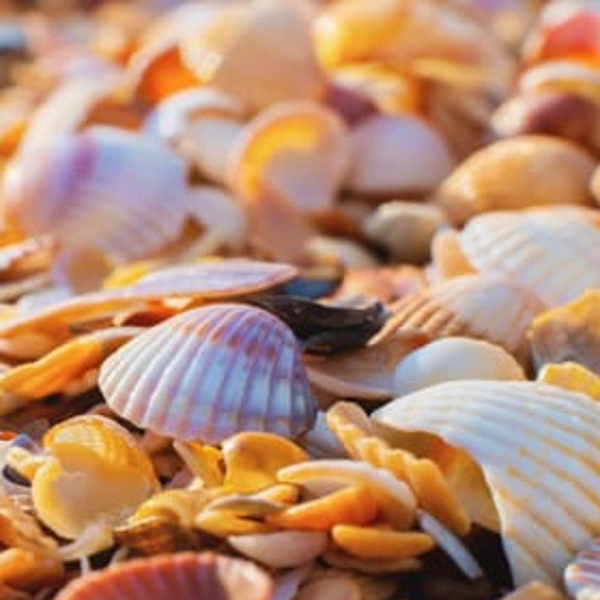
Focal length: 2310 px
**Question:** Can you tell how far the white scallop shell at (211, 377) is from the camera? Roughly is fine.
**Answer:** about 27 cm

